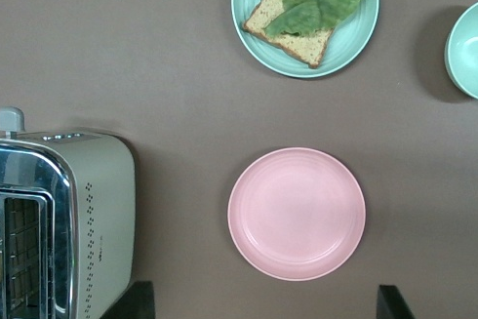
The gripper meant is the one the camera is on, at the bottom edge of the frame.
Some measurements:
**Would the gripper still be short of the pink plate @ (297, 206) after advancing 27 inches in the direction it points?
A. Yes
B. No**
B

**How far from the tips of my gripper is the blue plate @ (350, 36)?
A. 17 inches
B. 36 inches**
A

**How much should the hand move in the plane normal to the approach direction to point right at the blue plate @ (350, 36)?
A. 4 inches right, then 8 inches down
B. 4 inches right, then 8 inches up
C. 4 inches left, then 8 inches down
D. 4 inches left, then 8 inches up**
B

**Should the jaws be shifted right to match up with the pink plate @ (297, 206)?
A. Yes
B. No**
A

